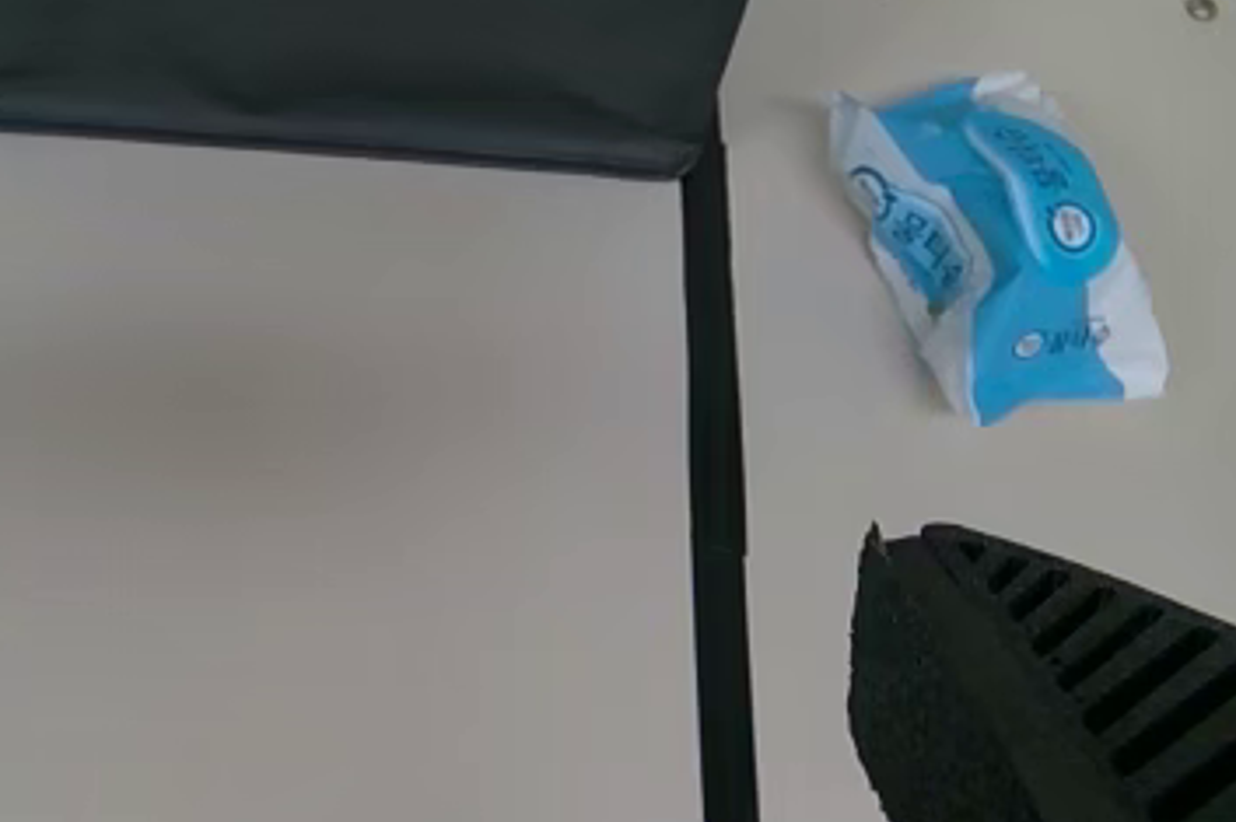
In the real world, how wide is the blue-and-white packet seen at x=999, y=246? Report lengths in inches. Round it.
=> Roughly 3 in.
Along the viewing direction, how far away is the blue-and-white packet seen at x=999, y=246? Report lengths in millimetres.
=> Roughly 465 mm.
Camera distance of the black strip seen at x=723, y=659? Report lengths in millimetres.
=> Roughly 455 mm.
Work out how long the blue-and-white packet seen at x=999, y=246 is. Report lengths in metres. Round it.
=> Roughly 0.13 m.
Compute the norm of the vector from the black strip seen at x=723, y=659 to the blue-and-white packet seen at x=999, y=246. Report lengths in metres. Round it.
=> Roughly 0.17 m.
